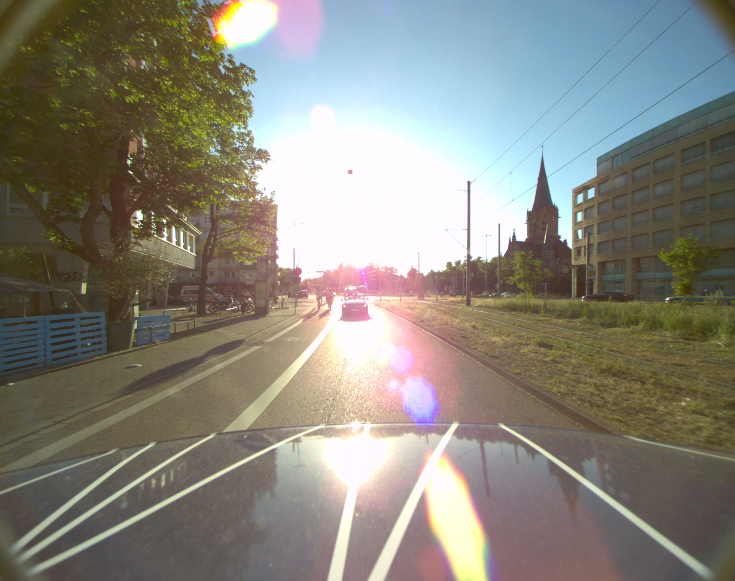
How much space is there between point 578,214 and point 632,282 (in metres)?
17.8

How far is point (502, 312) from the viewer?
55.1 ft

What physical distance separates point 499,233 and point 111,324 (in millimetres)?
40804

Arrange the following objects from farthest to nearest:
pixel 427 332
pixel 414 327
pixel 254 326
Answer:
pixel 254 326, pixel 414 327, pixel 427 332

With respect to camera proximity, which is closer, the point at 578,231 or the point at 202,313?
the point at 202,313

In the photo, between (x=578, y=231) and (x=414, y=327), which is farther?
(x=578, y=231)

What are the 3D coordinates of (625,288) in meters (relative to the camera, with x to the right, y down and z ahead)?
(41.46, -0.81, 41.64)

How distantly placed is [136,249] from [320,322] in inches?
326

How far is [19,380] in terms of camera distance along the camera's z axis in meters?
4.72

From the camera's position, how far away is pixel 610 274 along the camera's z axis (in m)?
45.0

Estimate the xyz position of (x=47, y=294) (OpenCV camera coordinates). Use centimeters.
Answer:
(-707, 3, 567)

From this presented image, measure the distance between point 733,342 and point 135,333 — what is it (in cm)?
1554

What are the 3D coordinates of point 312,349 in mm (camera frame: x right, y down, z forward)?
(-1690, 1689, 7791)

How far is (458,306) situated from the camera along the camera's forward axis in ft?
74.5

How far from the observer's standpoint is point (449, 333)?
912 centimetres

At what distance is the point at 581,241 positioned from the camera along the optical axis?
50195mm

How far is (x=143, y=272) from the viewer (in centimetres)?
702

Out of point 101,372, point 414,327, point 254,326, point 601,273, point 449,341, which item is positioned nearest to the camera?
point 101,372

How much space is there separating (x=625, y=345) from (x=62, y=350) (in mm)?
13965

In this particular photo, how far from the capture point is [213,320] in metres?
15.0

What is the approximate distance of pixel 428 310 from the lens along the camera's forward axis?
18.4 m

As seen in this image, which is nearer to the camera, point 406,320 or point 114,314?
point 114,314

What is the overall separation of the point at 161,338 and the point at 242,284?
2180 inches
